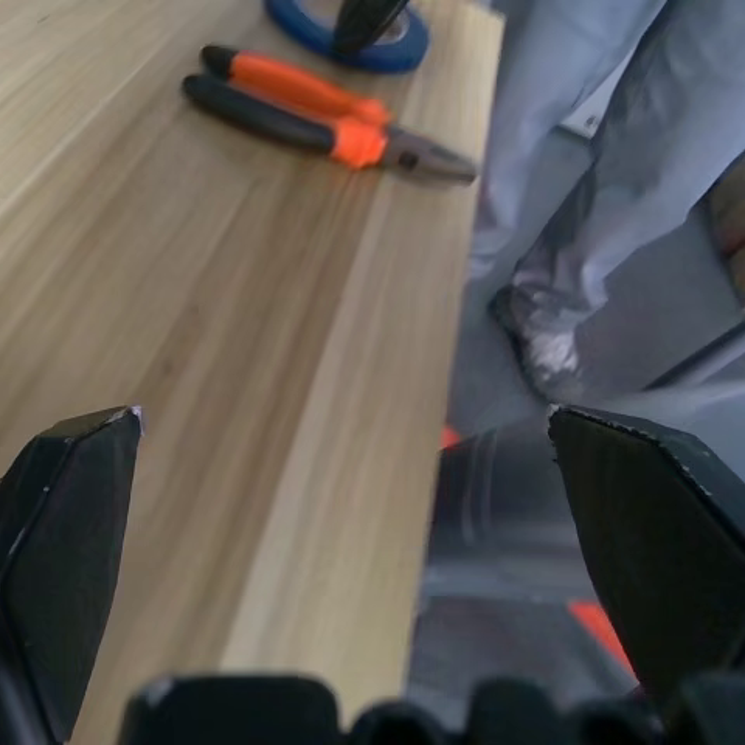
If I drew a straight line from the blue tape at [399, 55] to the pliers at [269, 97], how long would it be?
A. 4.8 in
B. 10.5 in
A. 4.8 in
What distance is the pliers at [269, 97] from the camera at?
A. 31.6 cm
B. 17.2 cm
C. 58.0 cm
A. 31.6 cm
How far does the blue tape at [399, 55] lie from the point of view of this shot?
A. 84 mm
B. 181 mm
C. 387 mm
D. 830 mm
C. 387 mm
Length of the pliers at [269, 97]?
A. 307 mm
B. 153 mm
B. 153 mm
